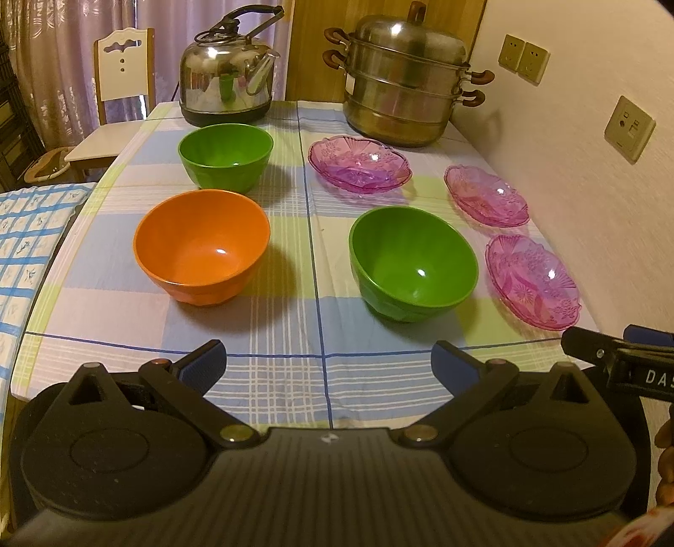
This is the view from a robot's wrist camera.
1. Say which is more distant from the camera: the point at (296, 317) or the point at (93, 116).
the point at (93, 116)
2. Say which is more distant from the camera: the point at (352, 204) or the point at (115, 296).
the point at (352, 204)
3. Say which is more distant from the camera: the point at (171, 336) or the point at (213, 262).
the point at (213, 262)
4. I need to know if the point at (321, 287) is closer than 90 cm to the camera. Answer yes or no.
yes
